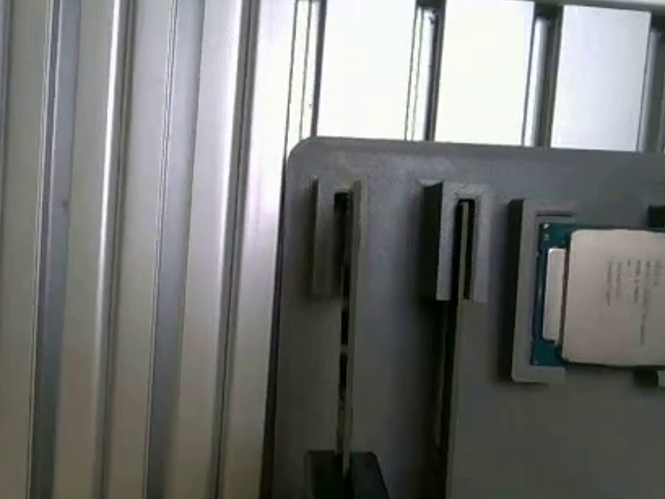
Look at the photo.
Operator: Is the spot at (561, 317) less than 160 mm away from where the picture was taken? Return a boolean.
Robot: false
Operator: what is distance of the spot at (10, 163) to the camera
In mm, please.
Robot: 207
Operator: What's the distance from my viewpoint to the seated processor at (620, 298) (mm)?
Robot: 202
